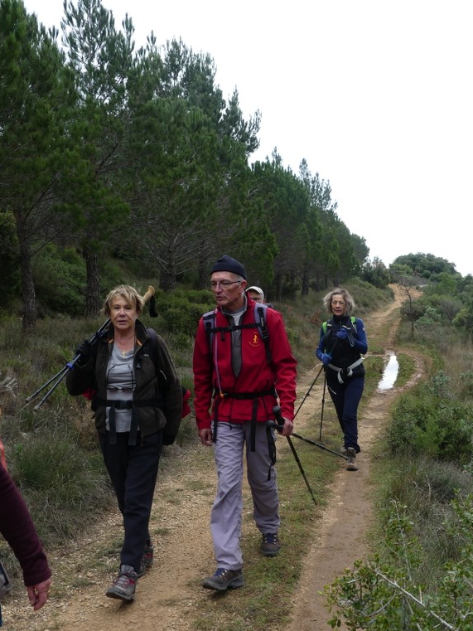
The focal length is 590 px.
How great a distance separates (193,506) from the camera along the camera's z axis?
5.64 meters

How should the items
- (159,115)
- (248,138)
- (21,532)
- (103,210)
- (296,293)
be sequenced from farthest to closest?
(296,293) → (248,138) → (159,115) → (103,210) → (21,532)

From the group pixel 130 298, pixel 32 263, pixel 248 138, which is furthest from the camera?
pixel 248 138

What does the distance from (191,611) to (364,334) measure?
4149 mm

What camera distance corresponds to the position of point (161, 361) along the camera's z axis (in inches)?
151

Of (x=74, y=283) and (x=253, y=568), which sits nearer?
(x=253, y=568)

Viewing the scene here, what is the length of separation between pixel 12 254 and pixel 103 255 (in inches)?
95.5

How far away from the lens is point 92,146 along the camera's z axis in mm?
10641

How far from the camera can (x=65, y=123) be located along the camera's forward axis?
10.5 m

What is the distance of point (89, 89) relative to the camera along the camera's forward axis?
13349 millimetres

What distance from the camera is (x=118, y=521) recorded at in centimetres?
519

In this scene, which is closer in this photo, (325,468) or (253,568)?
(253,568)

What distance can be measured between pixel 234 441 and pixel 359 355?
3.26m

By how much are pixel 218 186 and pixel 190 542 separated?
48.0 feet

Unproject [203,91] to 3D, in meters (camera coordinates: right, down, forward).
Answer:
(-1.27, -8.60, 22.77)

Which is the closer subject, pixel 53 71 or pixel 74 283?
pixel 53 71

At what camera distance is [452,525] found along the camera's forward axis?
394 cm

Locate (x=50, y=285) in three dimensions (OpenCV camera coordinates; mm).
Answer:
(-5206, -837, 16599)

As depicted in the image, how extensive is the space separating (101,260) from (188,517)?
43.0ft

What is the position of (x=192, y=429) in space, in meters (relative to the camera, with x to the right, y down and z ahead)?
(-0.60, 1.55, 8.08)

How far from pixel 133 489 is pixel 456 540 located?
226cm

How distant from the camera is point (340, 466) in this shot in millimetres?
6894

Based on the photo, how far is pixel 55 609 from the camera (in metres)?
3.70
